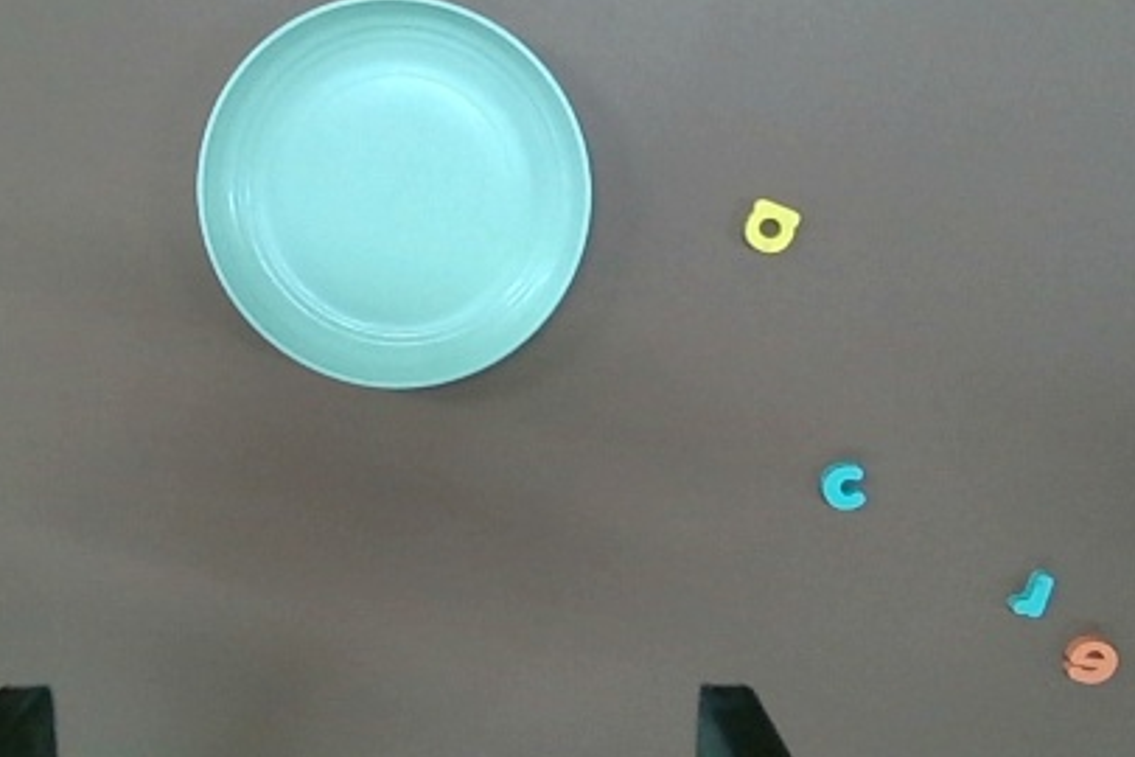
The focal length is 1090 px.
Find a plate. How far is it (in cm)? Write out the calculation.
Pixel: (393, 166)
Edge pixels: (200, 192), (589, 192)
Apparent span = 589 - 200 = 389 px
True span: about 19.6 cm
Distance = focal length * true span / apparent span = 1090 * 19.6 / 389 = 54.9 cm
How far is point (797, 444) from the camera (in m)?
0.581
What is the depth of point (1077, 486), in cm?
57.8
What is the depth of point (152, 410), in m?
0.599
